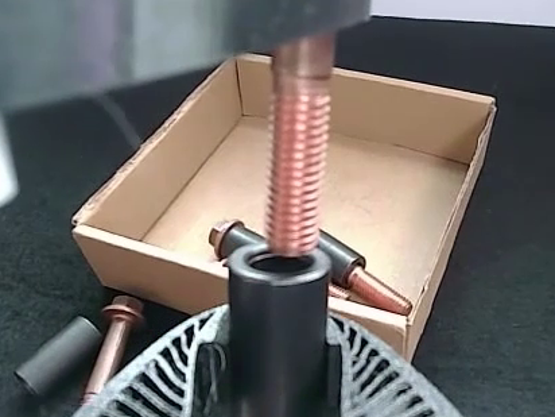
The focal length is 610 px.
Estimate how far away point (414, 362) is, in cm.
26.4
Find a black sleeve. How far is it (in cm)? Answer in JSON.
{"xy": [278, 374], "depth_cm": 11.5}
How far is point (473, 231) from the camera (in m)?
0.315
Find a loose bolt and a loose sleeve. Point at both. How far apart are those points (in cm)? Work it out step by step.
Loose bolt: pixel (111, 340), depth ≈ 27.4 cm
Loose sleeve: pixel (57, 358), depth ≈ 26.7 cm
Gap across the image ≈ 2.2 cm
Depth gap = 27.4 − 26.7 = 0.7 cm
Straight-line distance = √(gap across the image² + depth gap²) = √(2.2² + 0.7²) = 2.3 cm
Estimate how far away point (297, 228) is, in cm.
11.4
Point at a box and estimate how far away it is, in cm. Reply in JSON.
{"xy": [372, 91], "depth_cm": 34.1}
